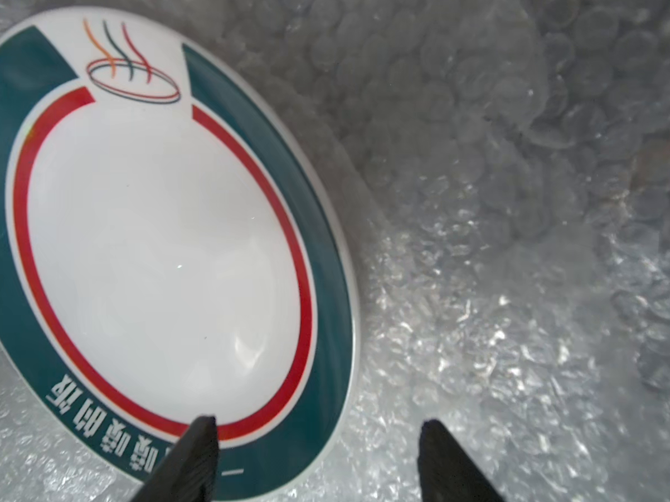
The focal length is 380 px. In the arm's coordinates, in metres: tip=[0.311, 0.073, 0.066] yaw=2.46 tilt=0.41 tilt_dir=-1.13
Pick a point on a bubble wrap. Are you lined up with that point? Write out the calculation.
Bubble wrap: at (566, 80)
Where the gripper would land: (378, 326)
Gap right in the image: about 0.048 m
Gap up in the image: about 0.081 m
Image right, in the arm's axes = (cos(yaw), sin(yaw)) = (cos(2.46), sin(2.46)) = (-0.777, 0.630)
Image up, in the arm's axes = (-sin(yaw), cos(yaw)) = (-0.630, -0.777)
Move = gap right * image right + gap up * image up = 0.048 * (-0.777, 0.630) + 0.081 * (-0.630, -0.777) = (-0.088, -0.033) m
Goal = tip + move = (0.311, 0.073) + (-0.088, -0.033) = (0.223, 0.040) m
Distance to move = sqrt((-0.088)^2 + (-0.033)^2) = 0.094 m
Lined up (within 0.02 m)? 0.094 >= 0.02, so no
